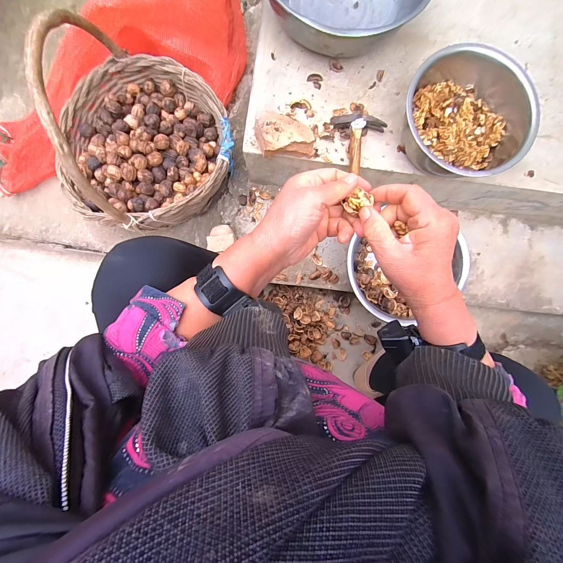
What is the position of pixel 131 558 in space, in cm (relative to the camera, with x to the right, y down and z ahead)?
(-4.2, 7.7, 7.5)

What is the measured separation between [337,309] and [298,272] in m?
0.18

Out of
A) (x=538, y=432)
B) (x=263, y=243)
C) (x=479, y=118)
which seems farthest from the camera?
(x=479, y=118)

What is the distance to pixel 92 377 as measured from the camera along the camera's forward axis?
20.8 cm

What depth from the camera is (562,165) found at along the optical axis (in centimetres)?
63.7

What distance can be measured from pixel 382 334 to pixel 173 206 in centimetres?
51.6

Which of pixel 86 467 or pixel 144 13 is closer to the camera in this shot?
pixel 86 467

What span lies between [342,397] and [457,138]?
1.967 ft

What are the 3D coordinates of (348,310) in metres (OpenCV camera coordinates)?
(0.204, 0.087, 0.820)

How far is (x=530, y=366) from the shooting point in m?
0.78

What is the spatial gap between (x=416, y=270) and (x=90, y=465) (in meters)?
0.28

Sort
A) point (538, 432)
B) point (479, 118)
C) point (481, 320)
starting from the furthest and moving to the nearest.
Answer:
1. point (481, 320)
2. point (479, 118)
3. point (538, 432)

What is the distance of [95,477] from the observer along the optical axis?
5.47 inches

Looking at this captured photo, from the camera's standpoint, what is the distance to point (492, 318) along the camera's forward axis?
2.694 feet

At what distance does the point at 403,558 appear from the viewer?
0.10 meters

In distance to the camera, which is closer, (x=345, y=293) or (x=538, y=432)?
(x=538, y=432)

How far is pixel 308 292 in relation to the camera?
32.35 inches

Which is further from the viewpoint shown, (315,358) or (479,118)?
(315,358)

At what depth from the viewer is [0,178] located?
0.74 m

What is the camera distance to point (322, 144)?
61.3cm

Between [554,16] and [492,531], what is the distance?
1126 millimetres

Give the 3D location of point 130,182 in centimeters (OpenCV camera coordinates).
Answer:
(-35.1, -23.2, 62.8)

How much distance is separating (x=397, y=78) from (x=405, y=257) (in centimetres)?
60.7
